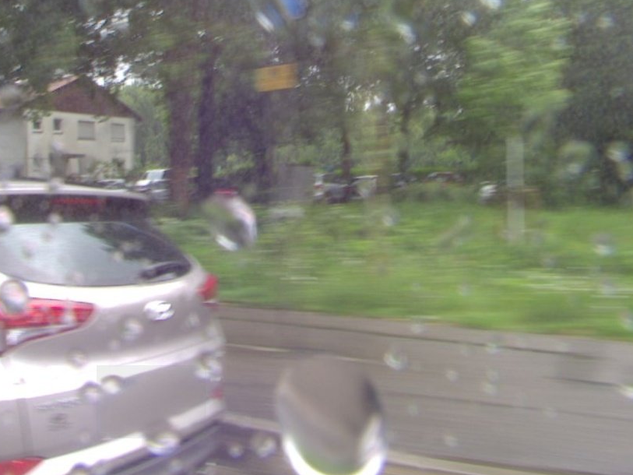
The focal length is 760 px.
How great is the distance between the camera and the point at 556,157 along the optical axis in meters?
26.2

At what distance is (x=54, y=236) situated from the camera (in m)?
2.40

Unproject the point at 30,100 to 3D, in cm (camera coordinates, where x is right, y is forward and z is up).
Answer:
(-1638, 4174, 747)

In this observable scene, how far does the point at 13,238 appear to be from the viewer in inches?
95.2

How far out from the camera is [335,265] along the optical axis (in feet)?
33.5

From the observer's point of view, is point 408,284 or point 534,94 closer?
point 408,284

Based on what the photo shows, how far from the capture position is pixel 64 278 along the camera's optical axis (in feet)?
7.60

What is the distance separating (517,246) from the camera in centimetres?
1469

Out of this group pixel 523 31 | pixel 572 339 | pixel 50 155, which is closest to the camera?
pixel 572 339

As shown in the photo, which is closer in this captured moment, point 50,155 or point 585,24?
point 585,24

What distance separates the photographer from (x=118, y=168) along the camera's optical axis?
5918 centimetres

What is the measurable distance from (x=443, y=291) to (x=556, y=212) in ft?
55.6

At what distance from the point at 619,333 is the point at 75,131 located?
5184 cm

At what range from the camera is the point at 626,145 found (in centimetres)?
2522

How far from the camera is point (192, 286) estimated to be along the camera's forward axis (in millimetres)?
2733

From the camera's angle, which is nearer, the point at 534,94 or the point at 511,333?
the point at 511,333

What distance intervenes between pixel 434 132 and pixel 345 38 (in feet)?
153

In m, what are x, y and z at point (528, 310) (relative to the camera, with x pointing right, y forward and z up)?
(2.20, 8.54, -0.73)

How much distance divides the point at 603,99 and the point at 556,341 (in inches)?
769

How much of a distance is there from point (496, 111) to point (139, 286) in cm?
1441

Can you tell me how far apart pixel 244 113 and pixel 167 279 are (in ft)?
56.0

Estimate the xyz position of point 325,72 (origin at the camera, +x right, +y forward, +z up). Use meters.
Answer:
(0.18, 18.30, 3.81)

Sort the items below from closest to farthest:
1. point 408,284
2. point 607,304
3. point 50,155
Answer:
point 607,304, point 408,284, point 50,155
